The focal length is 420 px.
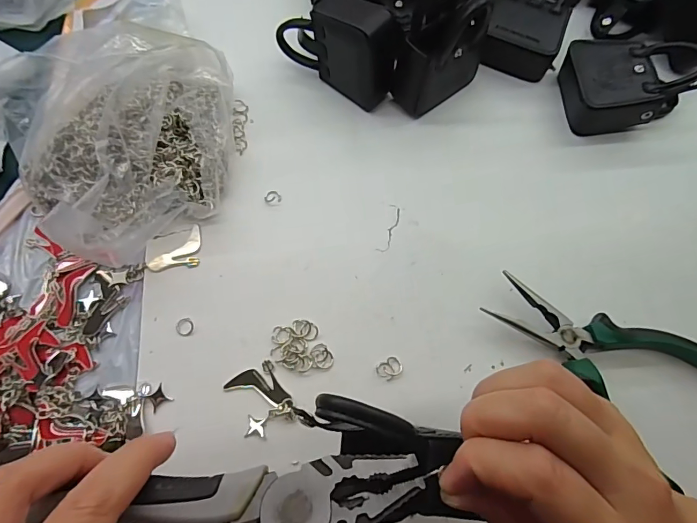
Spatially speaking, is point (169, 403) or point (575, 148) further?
point (575, 148)

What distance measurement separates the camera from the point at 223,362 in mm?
292

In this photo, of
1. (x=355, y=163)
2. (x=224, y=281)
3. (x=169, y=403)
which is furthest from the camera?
(x=355, y=163)

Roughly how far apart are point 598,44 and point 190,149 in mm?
348

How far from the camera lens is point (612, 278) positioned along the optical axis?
1.046 ft

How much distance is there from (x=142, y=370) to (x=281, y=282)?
0.110 m

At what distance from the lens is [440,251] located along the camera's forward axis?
323mm

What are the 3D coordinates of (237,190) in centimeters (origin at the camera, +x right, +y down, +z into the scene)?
(-9.0, -5.7, 34.0)

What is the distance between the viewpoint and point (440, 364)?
0.292 meters

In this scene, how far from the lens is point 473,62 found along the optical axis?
0.364m

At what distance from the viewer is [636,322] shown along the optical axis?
0.301 m

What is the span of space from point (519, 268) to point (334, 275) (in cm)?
14.0

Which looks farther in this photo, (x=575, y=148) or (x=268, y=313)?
(x=575, y=148)

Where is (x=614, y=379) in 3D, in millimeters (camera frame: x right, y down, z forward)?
(189, 84, 302)

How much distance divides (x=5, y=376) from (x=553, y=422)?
32.8cm

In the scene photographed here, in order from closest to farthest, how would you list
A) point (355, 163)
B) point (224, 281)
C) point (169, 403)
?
point (169, 403)
point (224, 281)
point (355, 163)

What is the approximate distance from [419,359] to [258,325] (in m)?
0.115

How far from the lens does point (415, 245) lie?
0.325 m

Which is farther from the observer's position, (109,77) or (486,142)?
(486,142)

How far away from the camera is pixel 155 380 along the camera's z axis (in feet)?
0.937

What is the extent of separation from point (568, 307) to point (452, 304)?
3.24 inches

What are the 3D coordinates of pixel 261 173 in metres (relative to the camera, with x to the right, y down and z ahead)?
(-0.072, -0.073, 0.348)

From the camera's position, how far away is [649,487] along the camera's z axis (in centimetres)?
14.8
